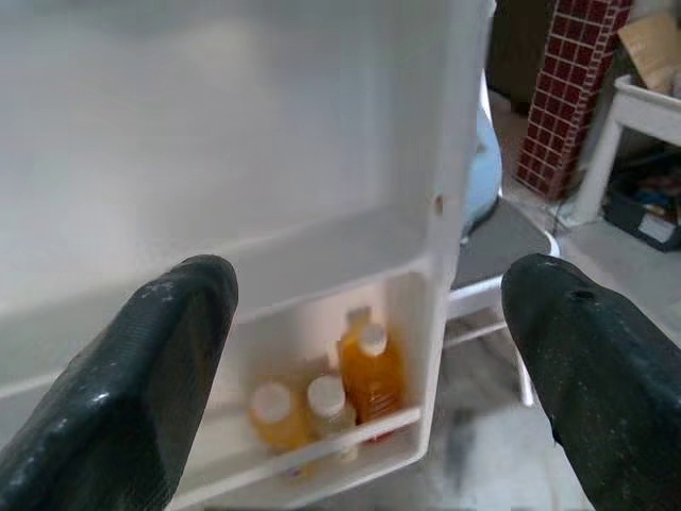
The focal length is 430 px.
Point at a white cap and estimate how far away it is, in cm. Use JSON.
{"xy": [325, 391], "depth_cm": 48.2}
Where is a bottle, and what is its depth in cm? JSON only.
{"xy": [369, 361], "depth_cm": 48.0}
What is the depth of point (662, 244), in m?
1.147
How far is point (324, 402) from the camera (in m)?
0.479
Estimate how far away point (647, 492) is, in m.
0.060
